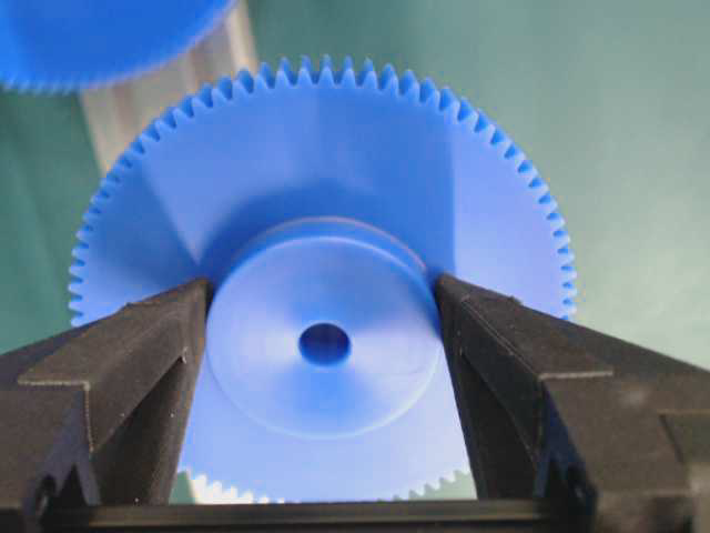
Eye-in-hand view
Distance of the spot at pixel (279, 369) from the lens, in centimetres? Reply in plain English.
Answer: The range from the camera to the spot at pixel (279, 369) is 15.6 centimetres.
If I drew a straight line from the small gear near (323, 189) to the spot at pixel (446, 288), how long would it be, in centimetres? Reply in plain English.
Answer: Straight-line distance, the small gear near (323, 189) to the spot at pixel (446, 288): 3.4 centimetres.
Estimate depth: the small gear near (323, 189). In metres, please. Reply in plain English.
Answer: The z-distance from the camera to the small gear near (323, 189) is 0.156 metres.
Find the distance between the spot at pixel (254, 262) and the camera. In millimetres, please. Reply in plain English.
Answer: The depth of the spot at pixel (254, 262) is 145 millimetres.
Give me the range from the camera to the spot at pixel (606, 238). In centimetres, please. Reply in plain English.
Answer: The distance between the lens and the spot at pixel (606, 238) is 29.8 centimetres.
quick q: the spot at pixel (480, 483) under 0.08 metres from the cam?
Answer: No
